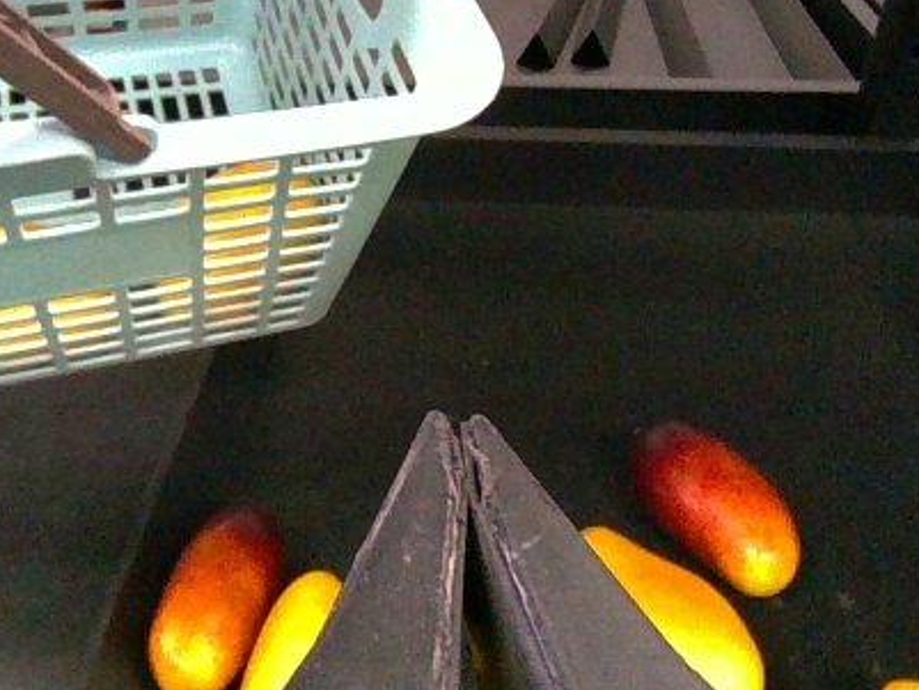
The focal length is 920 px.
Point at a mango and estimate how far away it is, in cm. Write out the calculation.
Pixel: (225, 581)
Endpoints: (167, 582), (260, 626)
Size in the image = √((260 - 167)² + (626 - 582)²) = 103 px
Real size ≈ 5.6 cm
Depth = focal length × real size / size in the image = 920 × 5.6 / 103 = 50.0 cm
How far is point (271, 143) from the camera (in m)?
0.265
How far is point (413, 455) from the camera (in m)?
0.089
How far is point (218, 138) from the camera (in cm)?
26.1
